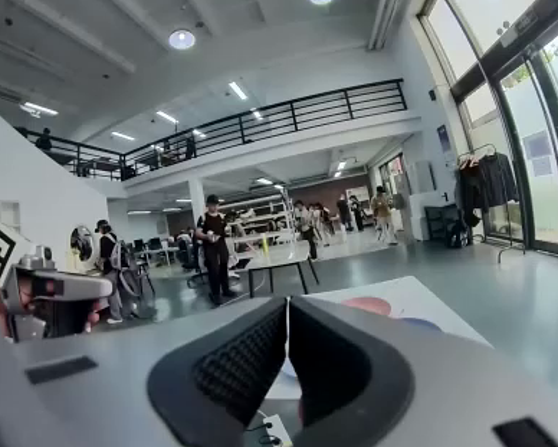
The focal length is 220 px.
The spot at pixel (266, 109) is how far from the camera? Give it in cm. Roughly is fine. 468 cm.
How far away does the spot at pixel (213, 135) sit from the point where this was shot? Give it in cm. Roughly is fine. 532 cm.
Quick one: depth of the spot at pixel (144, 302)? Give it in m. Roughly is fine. 3.87 m.
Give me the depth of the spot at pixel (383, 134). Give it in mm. 4050 mm.
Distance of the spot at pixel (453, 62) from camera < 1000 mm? No.
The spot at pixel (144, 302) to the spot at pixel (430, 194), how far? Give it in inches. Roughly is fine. 241 in.
